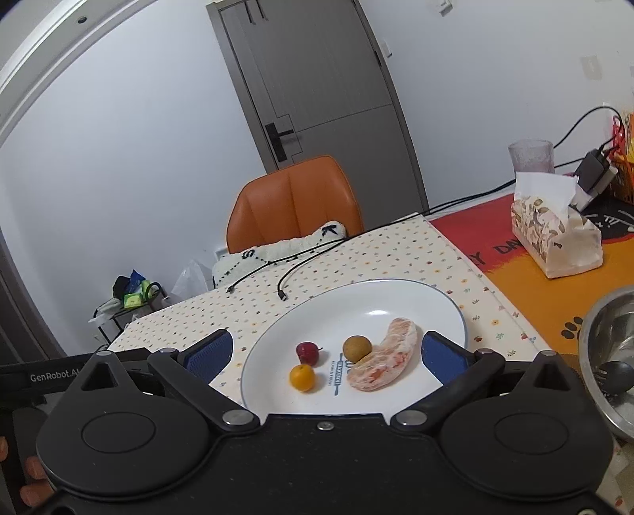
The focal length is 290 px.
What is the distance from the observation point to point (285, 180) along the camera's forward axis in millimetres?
973

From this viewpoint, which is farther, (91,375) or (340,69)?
(340,69)

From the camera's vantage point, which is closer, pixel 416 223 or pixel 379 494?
pixel 379 494

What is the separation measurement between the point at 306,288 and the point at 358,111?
1483 millimetres

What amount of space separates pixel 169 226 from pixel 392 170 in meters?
1.484

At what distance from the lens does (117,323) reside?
1812 mm

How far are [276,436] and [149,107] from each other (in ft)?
6.728

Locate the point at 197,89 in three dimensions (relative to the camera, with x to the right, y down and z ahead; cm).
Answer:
(-78.4, -104.6, 145.6)

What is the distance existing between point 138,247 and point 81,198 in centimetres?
63.2

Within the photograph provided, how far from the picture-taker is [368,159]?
1.715 metres

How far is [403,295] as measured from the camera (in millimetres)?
308

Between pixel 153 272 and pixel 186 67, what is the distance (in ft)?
4.613

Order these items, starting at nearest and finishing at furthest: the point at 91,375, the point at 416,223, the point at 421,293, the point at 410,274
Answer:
the point at 91,375 → the point at 421,293 → the point at 410,274 → the point at 416,223

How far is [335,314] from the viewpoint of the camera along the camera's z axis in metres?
0.337

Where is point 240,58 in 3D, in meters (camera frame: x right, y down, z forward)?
(-0.510, -1.207, 1.401)

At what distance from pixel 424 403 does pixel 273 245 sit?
0.876m

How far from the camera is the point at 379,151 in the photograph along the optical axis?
66.92 inches

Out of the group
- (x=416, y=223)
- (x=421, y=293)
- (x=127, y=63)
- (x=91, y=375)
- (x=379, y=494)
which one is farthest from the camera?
(x=127, y=63)

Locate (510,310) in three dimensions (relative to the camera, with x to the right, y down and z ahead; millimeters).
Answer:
(186, 49, 255)

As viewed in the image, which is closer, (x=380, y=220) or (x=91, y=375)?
(x=91, y=375)

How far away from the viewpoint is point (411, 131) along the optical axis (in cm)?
159.6

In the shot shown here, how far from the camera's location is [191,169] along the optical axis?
163.7 cm

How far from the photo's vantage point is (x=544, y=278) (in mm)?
281
